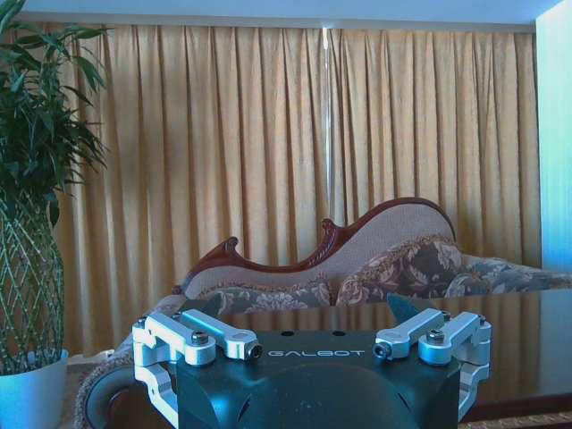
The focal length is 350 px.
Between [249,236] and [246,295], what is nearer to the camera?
[246,295]

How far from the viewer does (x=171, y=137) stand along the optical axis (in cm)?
244.7

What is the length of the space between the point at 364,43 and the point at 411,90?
50.7 centimetres

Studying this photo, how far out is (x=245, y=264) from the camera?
2000 millimetres

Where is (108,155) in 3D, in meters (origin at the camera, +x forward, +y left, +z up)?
(2.391, 1.220, 0.430)

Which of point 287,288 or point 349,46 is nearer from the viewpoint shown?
point 287,288

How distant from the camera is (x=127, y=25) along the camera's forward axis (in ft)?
7.803

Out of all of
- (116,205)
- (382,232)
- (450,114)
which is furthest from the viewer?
(450,114)

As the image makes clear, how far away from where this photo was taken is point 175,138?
245.1 cm

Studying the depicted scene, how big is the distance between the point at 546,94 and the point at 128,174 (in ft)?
9.339

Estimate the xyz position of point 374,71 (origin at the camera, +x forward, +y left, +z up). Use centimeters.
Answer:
(264.7, -66.0, 111.6)

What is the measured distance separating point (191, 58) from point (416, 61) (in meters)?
1.673

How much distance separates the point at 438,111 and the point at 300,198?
50.62 inches

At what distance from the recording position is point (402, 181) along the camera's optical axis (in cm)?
270.1

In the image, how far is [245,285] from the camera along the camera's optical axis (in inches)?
71.21

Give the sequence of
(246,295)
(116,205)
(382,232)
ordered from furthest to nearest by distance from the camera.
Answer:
1. (116,205)
2. (382,232)
3. (246,295)

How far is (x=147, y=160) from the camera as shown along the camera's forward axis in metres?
2.431

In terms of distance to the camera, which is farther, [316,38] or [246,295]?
[316,38]

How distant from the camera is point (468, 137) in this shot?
9.008 feet

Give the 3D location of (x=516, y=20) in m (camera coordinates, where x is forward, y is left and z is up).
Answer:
(2.392, -1.564, 1.361)

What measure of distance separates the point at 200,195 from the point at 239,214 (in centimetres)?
30.4

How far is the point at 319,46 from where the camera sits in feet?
8.368

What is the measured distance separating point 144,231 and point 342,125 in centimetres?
161.6
